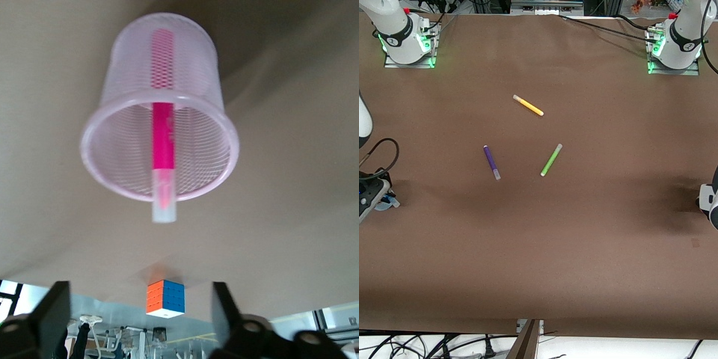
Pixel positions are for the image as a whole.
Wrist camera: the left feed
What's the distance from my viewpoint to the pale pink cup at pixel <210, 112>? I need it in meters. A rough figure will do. Approx. 0.14 meters.
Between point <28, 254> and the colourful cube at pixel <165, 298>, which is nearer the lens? Point <28, 254>.
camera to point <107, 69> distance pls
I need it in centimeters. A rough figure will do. Approx. 22 centimeters.
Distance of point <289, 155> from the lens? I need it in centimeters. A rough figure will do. Approx. 31 centimeters.
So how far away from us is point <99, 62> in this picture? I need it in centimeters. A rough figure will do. Approx. 22 centimeters.
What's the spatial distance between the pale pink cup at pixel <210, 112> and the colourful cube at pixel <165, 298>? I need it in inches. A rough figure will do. Approx. 21 inches.
